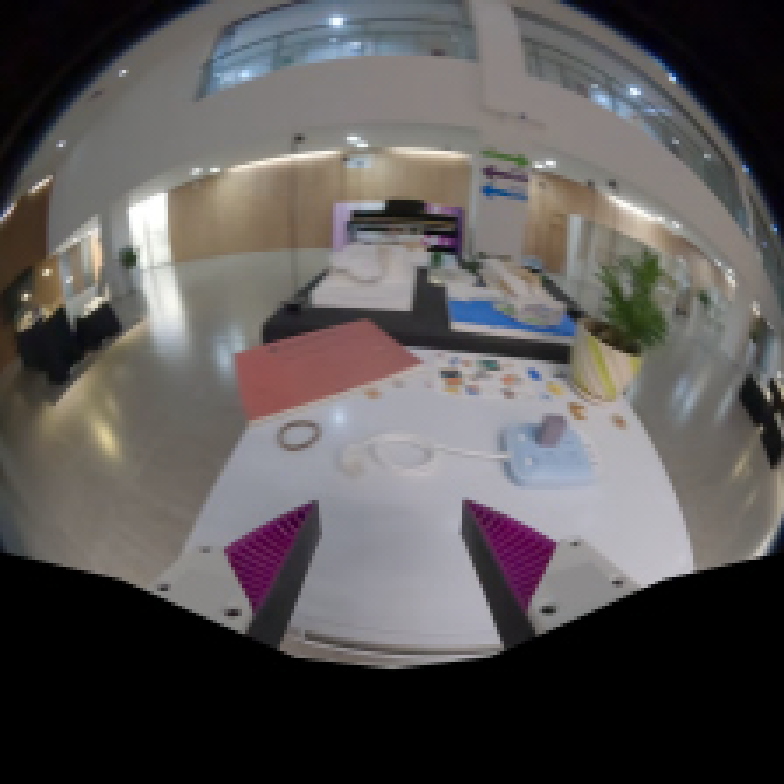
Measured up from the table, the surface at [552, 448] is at 33 millimetres.
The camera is 355 millimetres above the table.
